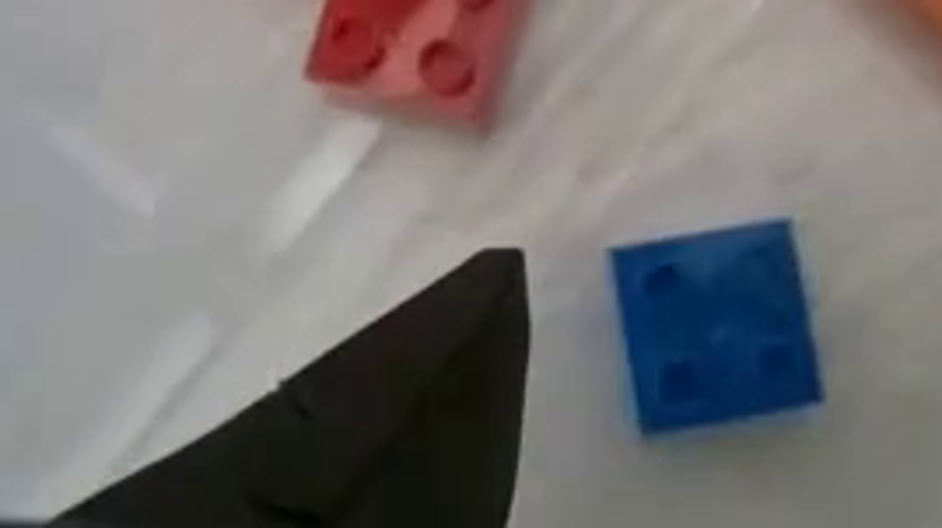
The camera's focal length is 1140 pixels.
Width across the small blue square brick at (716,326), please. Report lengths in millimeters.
roughly 30 millimeters
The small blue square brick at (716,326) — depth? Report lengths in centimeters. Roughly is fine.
roughly 19 centimeters
